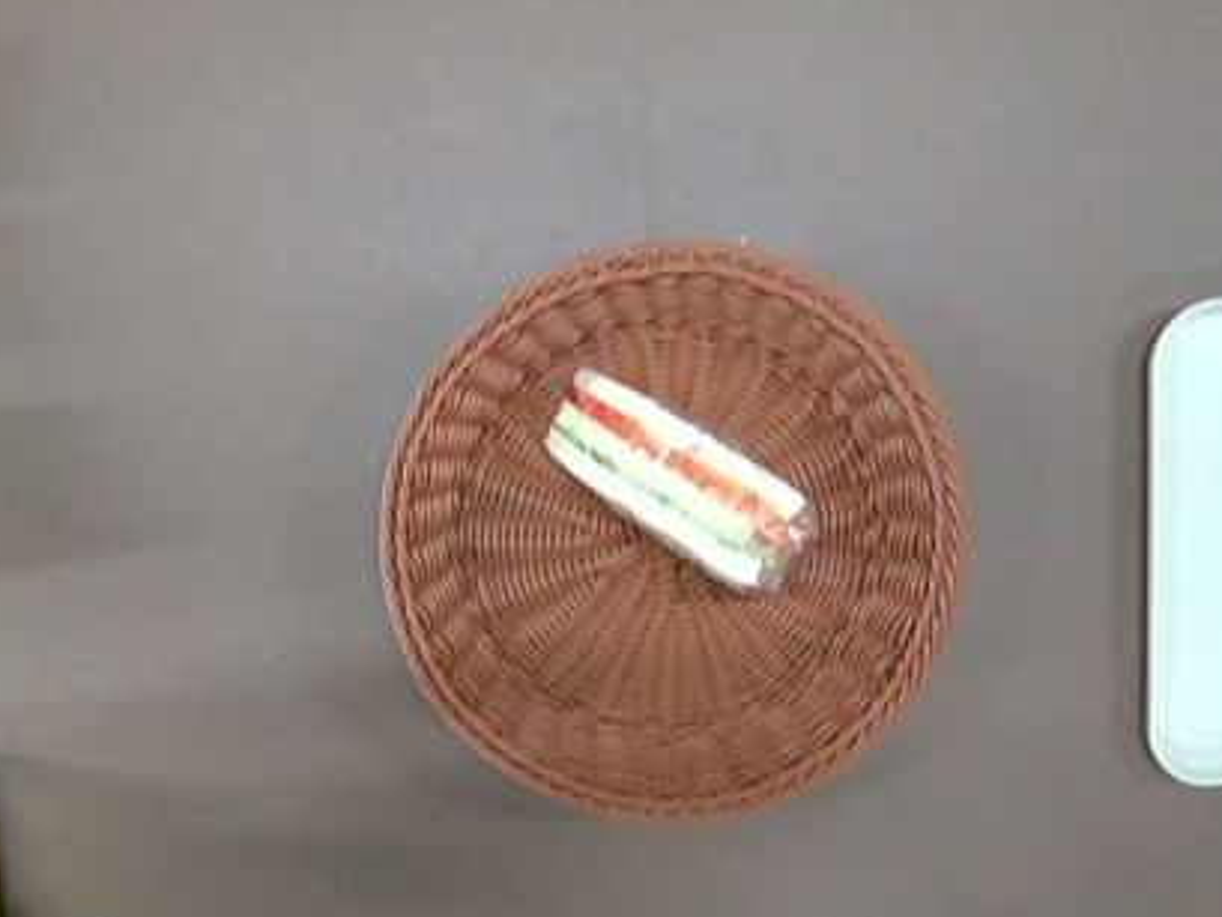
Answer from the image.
Operator: For a two-finger grasp, how wide is the sandwich in mm? Answer in JSON.
Robot: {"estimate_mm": 52}
Operator: Let's figure out how wide the round reddish-brown basket is. Report lengths in mm. Answer in JSON.
Robot: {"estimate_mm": 291}
Operator: nearer the camera? the round reddish-brown basket or the sandwich
Answer in JSON.
Robot: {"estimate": "sandwich"}
